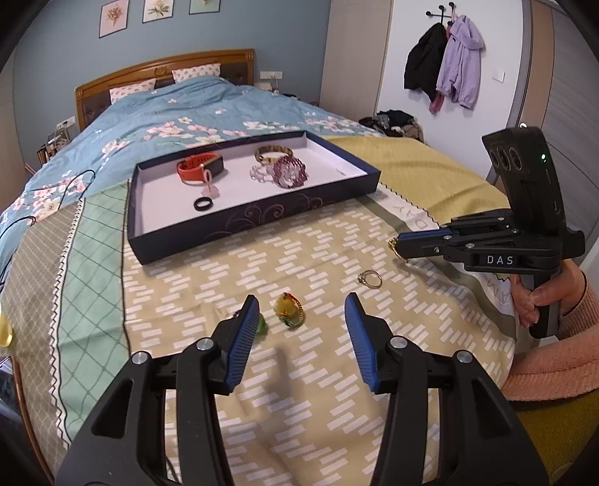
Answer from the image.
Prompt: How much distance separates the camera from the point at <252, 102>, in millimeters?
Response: That's 1194 mm.

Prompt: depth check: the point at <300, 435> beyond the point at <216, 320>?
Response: nope

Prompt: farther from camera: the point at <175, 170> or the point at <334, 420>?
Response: The point at <175, 170> is deeper.

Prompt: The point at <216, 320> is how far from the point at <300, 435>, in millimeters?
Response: I get 97 mm.

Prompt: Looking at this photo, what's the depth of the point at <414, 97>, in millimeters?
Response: That's 1442 mm.

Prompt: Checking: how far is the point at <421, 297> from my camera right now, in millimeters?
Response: The camera is 179 mm from the point at <421, 297>.

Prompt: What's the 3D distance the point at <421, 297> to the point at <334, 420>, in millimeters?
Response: Around 127 mm.

